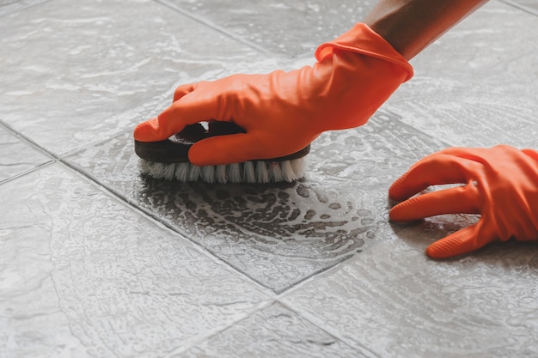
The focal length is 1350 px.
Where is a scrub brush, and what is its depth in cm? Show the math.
Position in the image: (238, 172)
Edges: (135, 152), (303, 167)
Size in the image = √((303 - 135)² + (167 - 152)²) = 169 px
Actual size ≈ 15.4 cm
Distance = focal length · actual size / size in the image = 1350 · 15.4 / 169 = 123.0 cm
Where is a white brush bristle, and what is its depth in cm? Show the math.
Position in the image: (228, 171)
Edges: (140, 171), (303, 171)
Size in the image = 303 - 140 = 163 px
Actual size ≈ 14.9 cm
Distance = focal length · actual size / size in the image = 1350 · 14.9 / 163 = 123.4 cm
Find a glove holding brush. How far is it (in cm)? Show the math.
Position in the image: (284, 103)
Edges: (139, 144), (407, 64)
Size in the image = √((407 - 139)² + (144 - 64)²) = 280 px
Actual size ≈ 24.9 cm
Distance = focal length · actual size / size in the image = 1350 · 24.9 / 280 = 120.1 cm
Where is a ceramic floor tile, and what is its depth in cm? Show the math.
Position in the image: (276, 212)
Edges: (75, 166), (441, 145)
Size in the image = √((441 - 75)² + (166 - 145)²) = 367 px
Actual size ≈ 33.0 cm
Distance = focal length · actual size / size in the image = 1350 · 33.0 / 367 = 121.4 cm
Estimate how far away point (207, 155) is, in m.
1.206
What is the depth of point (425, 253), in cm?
115.9
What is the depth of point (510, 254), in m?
1.163
